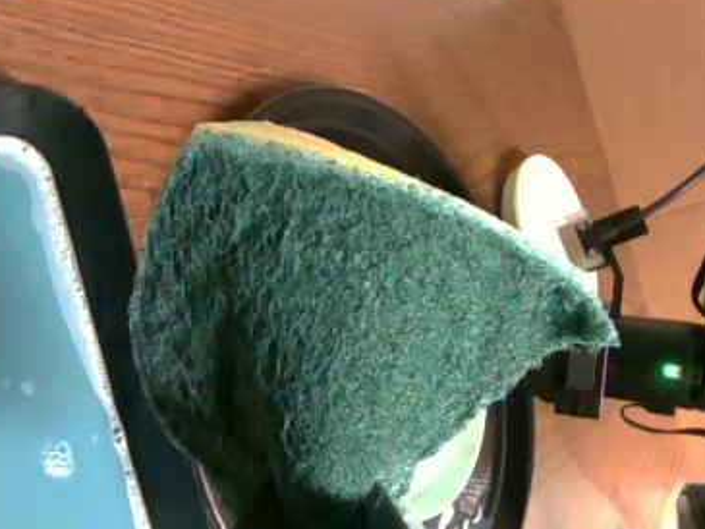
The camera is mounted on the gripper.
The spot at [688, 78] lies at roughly 0.87m from the camera.
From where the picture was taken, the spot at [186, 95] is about 0.34m away.
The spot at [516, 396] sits 0.51m from the camera.
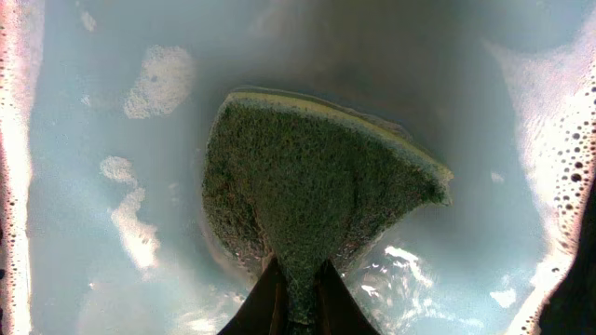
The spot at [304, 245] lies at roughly 0.08m from the camera.
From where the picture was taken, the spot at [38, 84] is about 0.09m away.
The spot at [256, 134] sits 0.08m from the camera.
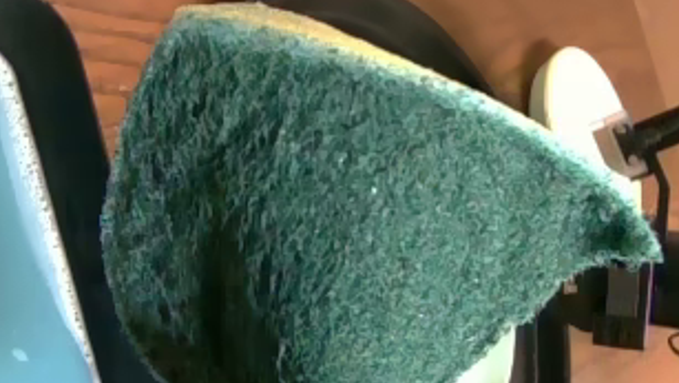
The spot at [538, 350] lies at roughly 0.52m from the camera.
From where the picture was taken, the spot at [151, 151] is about 0.09m away.
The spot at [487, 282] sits 0.09m from the camera.
